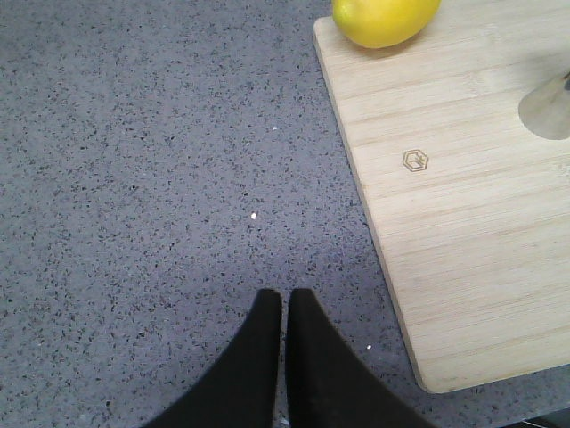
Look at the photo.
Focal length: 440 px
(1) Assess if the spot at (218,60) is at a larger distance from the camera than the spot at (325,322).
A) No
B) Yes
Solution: B) Yes
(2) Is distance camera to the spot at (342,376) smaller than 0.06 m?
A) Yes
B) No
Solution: B) No
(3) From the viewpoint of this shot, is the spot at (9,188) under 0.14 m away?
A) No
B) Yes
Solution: A) No
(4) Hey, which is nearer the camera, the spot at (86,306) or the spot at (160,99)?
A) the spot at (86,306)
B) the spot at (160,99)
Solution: A) the spot at (86,306)
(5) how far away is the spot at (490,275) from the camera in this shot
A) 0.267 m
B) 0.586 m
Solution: A) 0.267 m
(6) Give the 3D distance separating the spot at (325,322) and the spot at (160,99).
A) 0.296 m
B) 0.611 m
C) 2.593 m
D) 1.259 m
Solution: A) 0.296 m
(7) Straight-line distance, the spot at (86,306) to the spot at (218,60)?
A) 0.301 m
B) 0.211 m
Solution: B) 0.211 m
